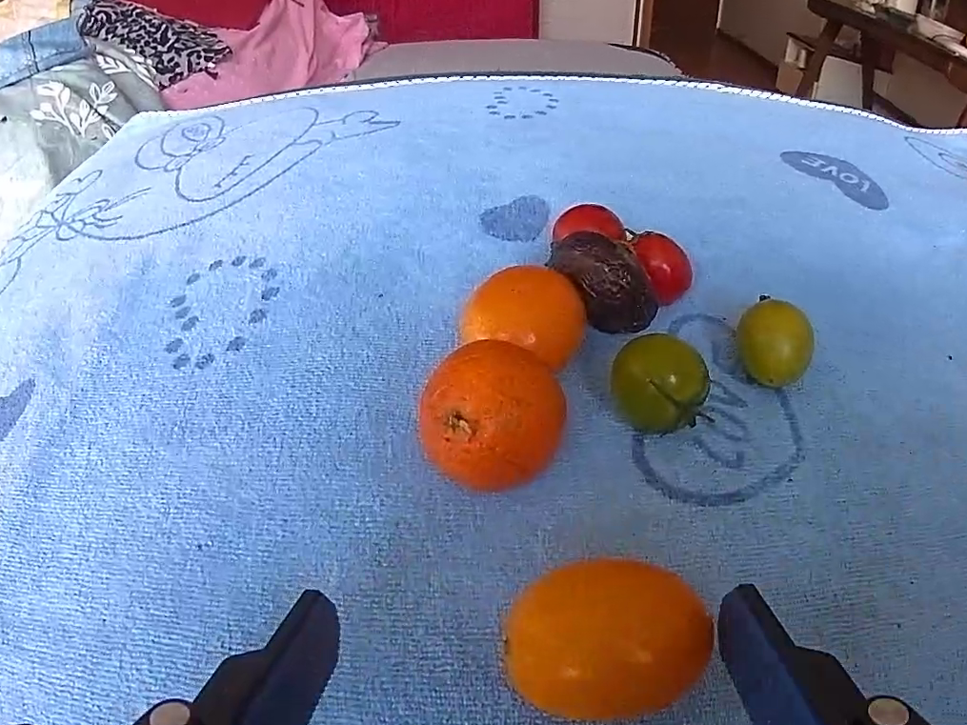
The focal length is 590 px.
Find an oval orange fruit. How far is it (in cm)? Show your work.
Location: (532, 306)
Edges: (472, 295), (585, 328)
Apparent size = sqrt((585 - 472)^2 + (328 - 295)^2) = 118 px
Real size ≈ 3.6 cm
Depth = focal length * real size / apparent size = 590 * 3.6 / 118 = 18.0 cm
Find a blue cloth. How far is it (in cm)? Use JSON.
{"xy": [161, 431], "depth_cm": 16.6}
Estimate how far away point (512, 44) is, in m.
1.78
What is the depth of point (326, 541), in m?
0.15
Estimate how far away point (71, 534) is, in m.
0.14
